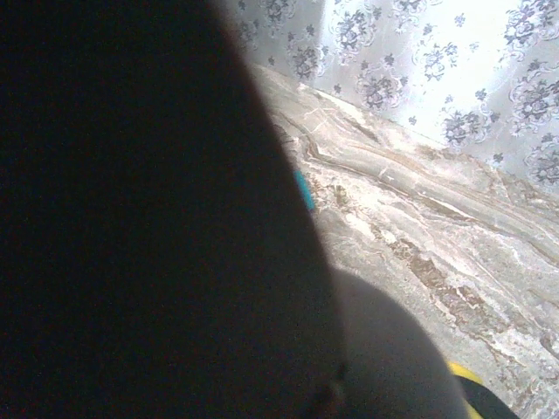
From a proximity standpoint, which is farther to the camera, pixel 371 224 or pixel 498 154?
pixel 498 154

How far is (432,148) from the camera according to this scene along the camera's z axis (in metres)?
0.451

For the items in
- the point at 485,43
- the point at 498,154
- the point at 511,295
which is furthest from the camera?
the point at 498,154

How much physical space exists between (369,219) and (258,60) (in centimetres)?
33.2

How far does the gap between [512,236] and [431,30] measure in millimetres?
247

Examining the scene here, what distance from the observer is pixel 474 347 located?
0.285 meters

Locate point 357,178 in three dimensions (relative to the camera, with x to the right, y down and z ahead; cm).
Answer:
(9.1, -3.7, 40.2)

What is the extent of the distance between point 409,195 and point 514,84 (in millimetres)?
166

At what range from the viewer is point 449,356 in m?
0.278

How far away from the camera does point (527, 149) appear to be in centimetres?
40.6

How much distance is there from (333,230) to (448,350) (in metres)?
0.145

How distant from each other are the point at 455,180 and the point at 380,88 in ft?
0.516

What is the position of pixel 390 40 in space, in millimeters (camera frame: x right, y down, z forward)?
(135, -208, 416)

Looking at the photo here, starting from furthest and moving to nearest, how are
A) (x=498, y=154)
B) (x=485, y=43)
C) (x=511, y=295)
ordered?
1. (x=498, y=154)
2. (x=485, y=43)
3. (x=511, y=295)

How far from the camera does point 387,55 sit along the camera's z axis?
42.9cm

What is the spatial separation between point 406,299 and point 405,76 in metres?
0.285

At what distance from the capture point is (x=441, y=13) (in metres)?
0.370

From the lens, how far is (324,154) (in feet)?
1.386

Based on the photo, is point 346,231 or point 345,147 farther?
point 345,147

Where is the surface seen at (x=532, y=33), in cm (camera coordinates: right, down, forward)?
(25.3, -17.7, 33.9)

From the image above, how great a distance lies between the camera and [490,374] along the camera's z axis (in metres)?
0.272

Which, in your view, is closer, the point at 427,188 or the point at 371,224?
the point at 371,224

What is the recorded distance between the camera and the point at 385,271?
32.5 cm
